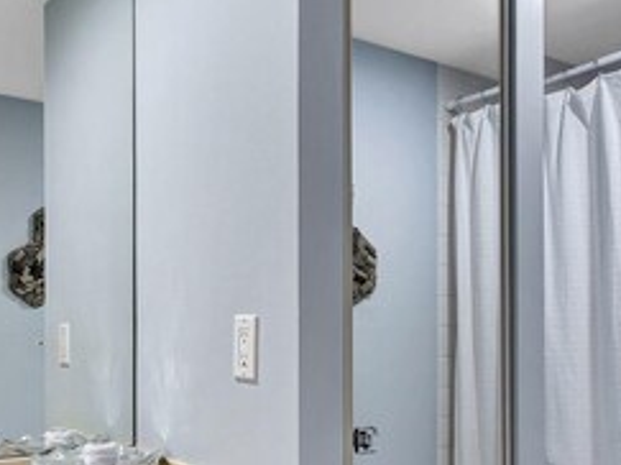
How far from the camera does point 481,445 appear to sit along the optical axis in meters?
1.61

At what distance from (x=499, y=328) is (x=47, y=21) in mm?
1289

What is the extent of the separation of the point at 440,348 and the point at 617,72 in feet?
4.71

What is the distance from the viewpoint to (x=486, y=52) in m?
1.72

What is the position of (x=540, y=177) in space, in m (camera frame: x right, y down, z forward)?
(0.52, -0.11, 1.74)

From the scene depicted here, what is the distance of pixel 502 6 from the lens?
174 cm

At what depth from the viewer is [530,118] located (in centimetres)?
174

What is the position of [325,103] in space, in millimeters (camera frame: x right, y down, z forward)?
(18, -222, 1318)

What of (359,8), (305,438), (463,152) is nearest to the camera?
(305,438)

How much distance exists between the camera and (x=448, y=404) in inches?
62.4

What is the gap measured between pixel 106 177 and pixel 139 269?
0.79 ft

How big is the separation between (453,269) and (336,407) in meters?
0.52

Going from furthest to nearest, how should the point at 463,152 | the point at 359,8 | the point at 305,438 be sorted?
the point at 463,152, the point at 359,8, the point at 305,438

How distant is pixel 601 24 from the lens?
2673 millimetres

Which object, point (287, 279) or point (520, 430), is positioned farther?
point (520, 430)

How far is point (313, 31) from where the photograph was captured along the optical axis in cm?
131

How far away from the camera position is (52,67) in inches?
67.5

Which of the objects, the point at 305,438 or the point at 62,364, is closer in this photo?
the point at 305,438

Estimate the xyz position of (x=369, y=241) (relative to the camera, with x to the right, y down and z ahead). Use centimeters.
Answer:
(11, 3, 145)

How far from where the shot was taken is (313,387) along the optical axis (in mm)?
1221

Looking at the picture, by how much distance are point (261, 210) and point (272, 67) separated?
26 centimetres

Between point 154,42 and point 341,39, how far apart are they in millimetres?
542
